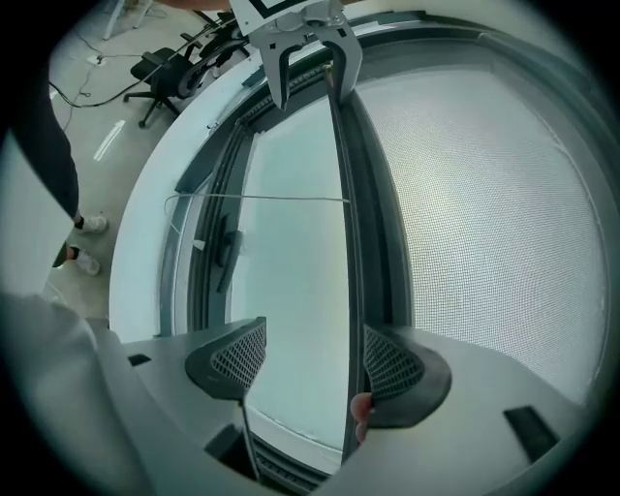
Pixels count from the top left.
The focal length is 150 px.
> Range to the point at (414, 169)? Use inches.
Depth: 6.4 inches.
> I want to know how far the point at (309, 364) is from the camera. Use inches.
Approximately 7.1 inches.
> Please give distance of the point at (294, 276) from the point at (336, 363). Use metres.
That's roughly 0.139 metres.
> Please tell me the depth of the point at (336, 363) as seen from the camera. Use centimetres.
16.4 centimetres, roughly.
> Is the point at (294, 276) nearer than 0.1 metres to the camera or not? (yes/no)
No
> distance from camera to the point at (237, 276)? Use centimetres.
I'd say 29.5 centimetres.
